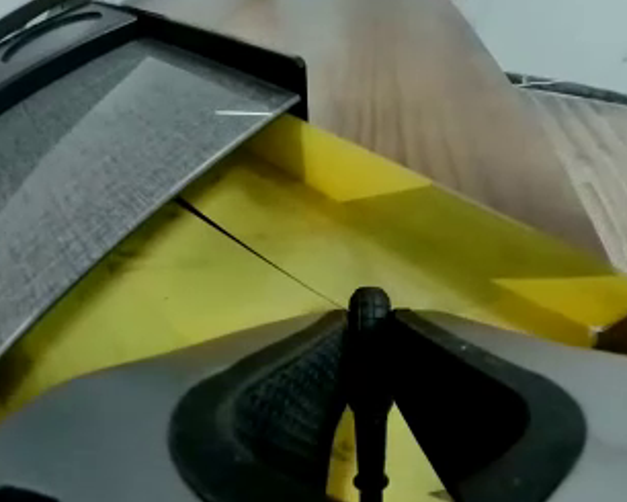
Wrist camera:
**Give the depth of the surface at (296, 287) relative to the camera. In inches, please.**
6.1 inches

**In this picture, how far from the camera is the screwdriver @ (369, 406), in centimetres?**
11.5 centimetres

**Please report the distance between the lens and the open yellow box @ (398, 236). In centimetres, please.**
16.1 centimetres

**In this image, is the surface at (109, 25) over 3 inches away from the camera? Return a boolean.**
true

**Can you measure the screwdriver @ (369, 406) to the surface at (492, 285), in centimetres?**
8.5 centimetres

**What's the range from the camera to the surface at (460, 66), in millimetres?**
259 millimetres

